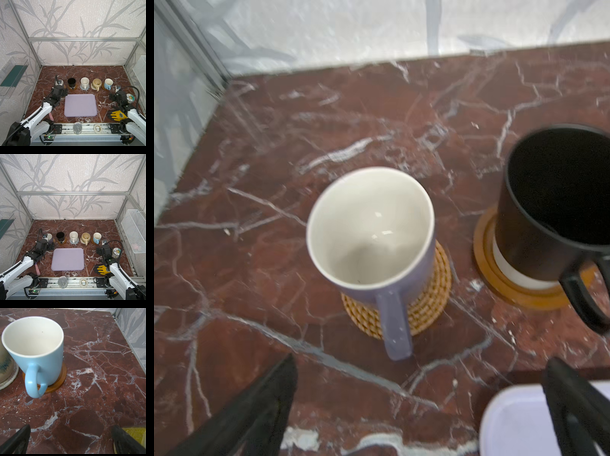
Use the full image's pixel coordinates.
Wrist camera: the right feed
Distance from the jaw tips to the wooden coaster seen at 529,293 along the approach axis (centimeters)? 11.4 centimeters ahead.
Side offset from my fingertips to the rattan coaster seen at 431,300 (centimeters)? 1.3 centimeters to the right, roughly.
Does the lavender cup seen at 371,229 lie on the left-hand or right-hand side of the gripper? It's left for the lavender cup seen at 371,229.
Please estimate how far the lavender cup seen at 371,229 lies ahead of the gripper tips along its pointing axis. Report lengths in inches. The lavender cup seen at 371,229 is 6.0 inches ahead.
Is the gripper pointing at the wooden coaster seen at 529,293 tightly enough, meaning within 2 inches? No.
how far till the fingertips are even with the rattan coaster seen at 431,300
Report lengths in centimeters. About 11.9 centimeters along the axis.
